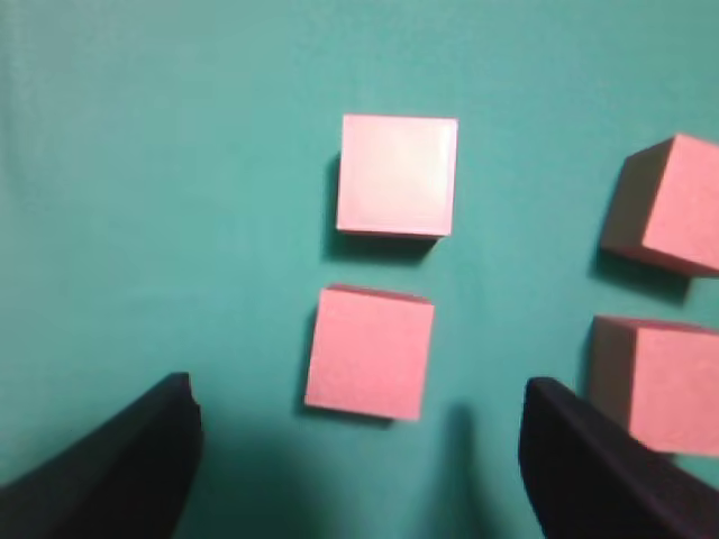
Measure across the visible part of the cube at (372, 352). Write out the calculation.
Real size ≈ 3.1 cm
Edge pixels: (311, 344), (427, 360)
Apparent size = √((427 − 311)² + (360 − 344)²) = 117 px
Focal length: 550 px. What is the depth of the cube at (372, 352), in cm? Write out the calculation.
Distance from the camera = focal length × real size ÷ apparent size = 550 × 3.1 ÷ 117 = 14.6 cm
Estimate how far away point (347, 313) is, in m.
0.15
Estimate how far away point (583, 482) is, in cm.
9.0
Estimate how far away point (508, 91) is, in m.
0.18
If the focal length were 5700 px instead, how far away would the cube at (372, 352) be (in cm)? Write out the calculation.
Distance from the camera = focal length × real size ÷ apparent size = 5700 × 3.1 ÷ 117 = 151.0 cm
